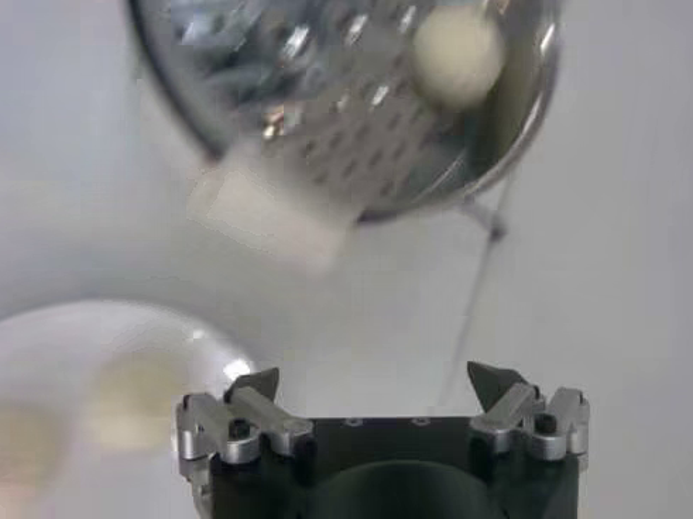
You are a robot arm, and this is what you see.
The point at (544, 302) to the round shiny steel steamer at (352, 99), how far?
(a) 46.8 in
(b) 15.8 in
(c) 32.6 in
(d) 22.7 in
(b)
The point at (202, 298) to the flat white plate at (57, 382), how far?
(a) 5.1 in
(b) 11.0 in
(a)
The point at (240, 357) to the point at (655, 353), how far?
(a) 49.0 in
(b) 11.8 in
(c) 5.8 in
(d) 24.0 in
(d)
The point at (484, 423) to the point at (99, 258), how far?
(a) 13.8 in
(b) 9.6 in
(a)
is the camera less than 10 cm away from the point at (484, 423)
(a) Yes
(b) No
(b)
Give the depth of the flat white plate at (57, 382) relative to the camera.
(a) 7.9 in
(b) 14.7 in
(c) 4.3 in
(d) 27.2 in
(b)
